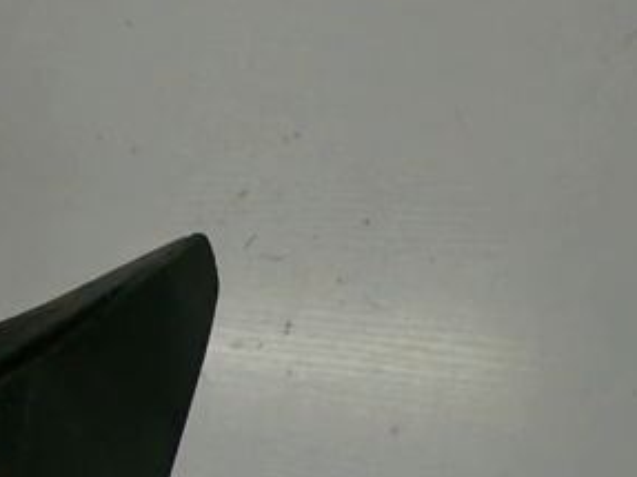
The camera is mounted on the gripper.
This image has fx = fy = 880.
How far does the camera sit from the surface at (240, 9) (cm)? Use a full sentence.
Relative to the camera, the surface at (240, 9) sits at a depth of 51.3 centimetres.
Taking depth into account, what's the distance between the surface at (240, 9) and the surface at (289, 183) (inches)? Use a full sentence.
In the real scene, the surface at (240, 9) and the surface at (289, 183) are separated by 4.7 inches, point to point.
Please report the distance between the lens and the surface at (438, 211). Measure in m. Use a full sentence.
From the lens, the surface at (438, 211) is about 0.424 metres away.
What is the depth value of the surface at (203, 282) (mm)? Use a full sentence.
Measured from the camera, the surface at (203, 282) is 152 millimetres away.
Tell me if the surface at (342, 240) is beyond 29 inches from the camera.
no
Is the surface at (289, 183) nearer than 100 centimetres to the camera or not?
yes
